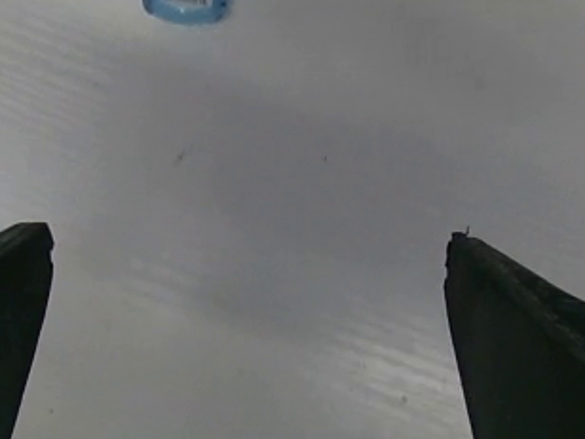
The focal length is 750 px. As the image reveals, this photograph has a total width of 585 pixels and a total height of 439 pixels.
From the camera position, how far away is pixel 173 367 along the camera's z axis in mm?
286

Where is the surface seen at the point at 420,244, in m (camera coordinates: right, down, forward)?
(0.047, 0.009, 0.275)

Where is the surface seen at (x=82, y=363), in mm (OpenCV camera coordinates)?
(-79, 54, 283)

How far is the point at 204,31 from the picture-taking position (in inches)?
9.62

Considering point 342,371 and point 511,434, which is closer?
point 511,434

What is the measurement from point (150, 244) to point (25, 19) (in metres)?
0.088

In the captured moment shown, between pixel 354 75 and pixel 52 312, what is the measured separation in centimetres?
13.9

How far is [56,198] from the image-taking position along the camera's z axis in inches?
10.25

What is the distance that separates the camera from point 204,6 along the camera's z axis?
0.230m

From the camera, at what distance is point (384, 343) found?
288 mm

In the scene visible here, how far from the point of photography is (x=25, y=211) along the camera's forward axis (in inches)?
10.28

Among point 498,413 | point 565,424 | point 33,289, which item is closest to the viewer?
point 565,424

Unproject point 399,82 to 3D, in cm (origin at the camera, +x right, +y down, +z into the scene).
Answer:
(3.7, -4.7, 25.4)

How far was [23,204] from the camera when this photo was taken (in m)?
0.260

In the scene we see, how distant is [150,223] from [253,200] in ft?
0.123

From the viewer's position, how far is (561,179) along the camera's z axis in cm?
27.0

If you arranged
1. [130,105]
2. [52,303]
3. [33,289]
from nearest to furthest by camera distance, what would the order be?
[33,289]
[130,105]
[52,303]

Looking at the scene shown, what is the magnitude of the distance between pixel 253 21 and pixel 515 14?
8.9 cm

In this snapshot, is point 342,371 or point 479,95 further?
point 342,371

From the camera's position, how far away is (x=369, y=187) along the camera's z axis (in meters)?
0.267

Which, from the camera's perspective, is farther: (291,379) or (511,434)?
(291,379)

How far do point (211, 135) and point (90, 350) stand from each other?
94mm

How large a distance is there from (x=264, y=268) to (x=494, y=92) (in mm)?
103
